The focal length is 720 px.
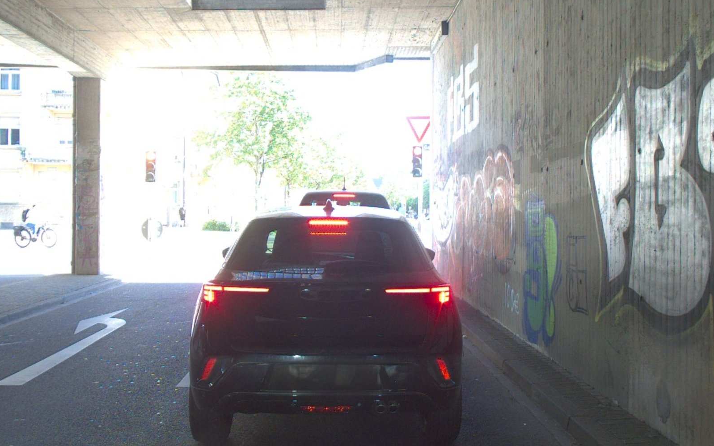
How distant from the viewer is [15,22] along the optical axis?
11.1 metres

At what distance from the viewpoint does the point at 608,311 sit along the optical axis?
582cm

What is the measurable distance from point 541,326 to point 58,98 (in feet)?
147

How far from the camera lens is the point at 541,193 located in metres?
7.66

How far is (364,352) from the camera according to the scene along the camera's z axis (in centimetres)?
418

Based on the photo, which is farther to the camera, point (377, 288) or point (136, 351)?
point (136, 351)

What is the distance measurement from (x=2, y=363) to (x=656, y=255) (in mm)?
6083

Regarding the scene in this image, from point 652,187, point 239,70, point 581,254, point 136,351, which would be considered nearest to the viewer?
point 652,187

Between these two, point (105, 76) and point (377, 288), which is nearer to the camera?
point (377, 288)

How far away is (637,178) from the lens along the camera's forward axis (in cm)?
531

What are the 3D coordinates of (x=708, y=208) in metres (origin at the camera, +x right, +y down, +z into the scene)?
(2.10, -0.08, 4.29)

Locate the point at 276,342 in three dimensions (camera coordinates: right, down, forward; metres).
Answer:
(-0.48, 0.68, 4.29)

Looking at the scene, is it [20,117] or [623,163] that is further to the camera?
[20,117]

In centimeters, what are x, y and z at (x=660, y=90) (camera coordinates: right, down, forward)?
(208, -87, 492)

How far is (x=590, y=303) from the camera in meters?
6.26

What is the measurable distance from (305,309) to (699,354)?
94.9 inches

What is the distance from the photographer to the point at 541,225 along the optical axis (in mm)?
7684

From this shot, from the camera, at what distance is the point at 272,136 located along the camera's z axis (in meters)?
57.1

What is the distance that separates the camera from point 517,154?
28.5 ft

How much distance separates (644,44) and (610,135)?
844 mm

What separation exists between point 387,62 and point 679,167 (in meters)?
12.3

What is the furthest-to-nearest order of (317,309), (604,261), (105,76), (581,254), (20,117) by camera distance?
(20,117) > (105,76) > (581,254) > (604,261) > (317,309)

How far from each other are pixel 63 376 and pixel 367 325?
12.1 ft
